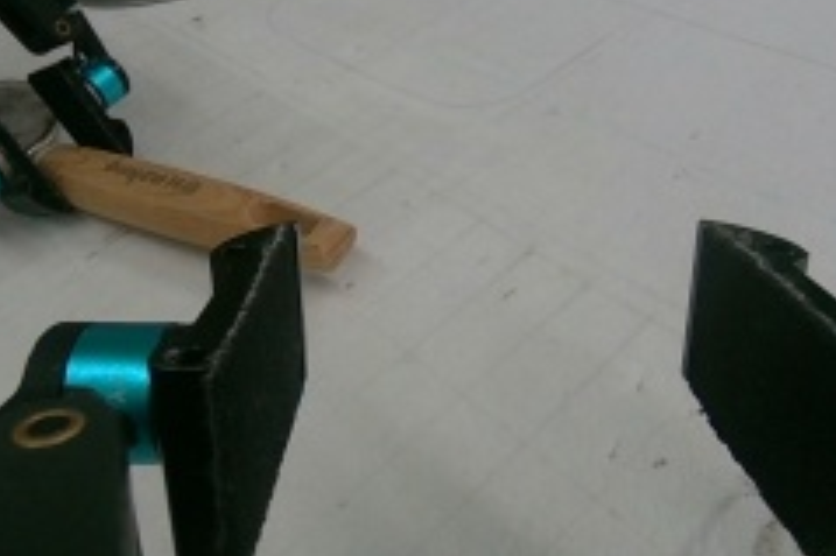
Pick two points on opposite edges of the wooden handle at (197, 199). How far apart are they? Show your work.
Real size ≈ 2.0 cm
Endpoints: (186, 239), (204, 175)
Apparent size = √((204 − 186)² + (239 − 175)²) = 66 px
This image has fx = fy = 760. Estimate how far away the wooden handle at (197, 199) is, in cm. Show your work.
Distance = focal length × real size ÷ apparent size = 760 × 2.0 ÷ 66 = 23.0 cm
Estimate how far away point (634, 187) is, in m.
0.226
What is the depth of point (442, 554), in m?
0.155
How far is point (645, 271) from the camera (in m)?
0.202
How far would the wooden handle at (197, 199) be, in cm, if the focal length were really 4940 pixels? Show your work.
Distance = focal length × real size ÷ apparent size = 4940 × 2.0 ÷ 66 = 149.7 cm
